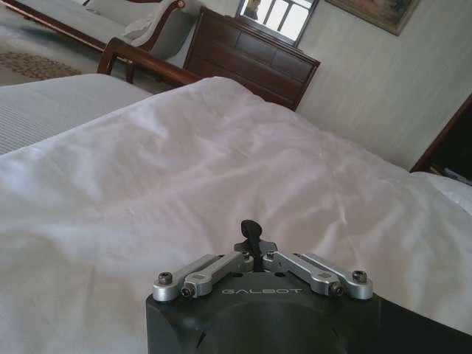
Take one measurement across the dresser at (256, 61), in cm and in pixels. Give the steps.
Actual size ≈ 113.7 cm
Edges: (193, 38), (309, 81)
Size in the image = √((309 - 193)² + (81 - 38)²) = 124 px
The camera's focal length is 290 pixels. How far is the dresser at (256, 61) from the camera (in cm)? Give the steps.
Depth = focal length · actual size / size in the image = 290 · 113.7 / 124 = 265.9 cm
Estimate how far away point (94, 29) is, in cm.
247.4
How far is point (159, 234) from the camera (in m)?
0.319
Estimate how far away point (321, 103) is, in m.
3.183
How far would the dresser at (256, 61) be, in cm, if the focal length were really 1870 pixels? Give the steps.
Depth = focal length · actual size / size in the image = 1870 · 113.7 / 124 = 1714.7 cm
